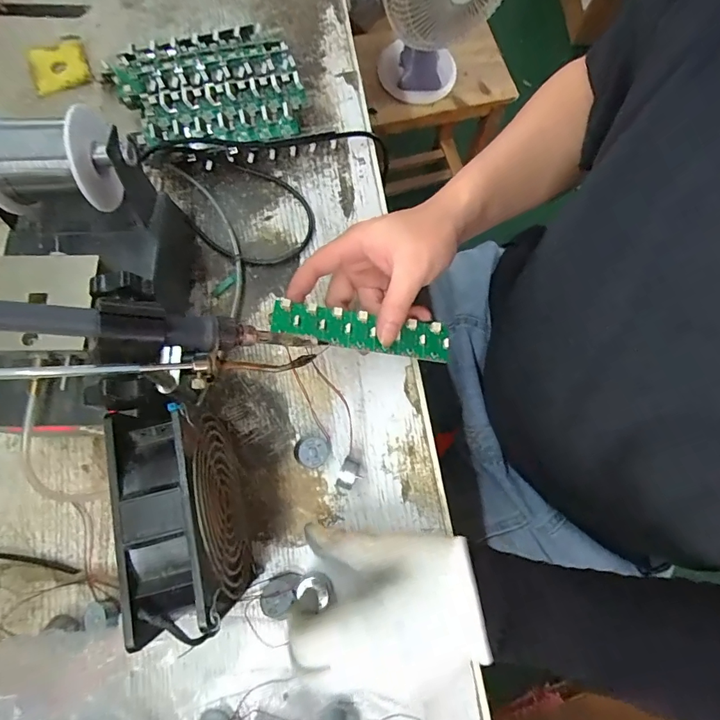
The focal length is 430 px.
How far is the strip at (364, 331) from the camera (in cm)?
33.3
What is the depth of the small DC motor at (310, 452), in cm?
34.0
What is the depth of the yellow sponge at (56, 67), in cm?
44.7
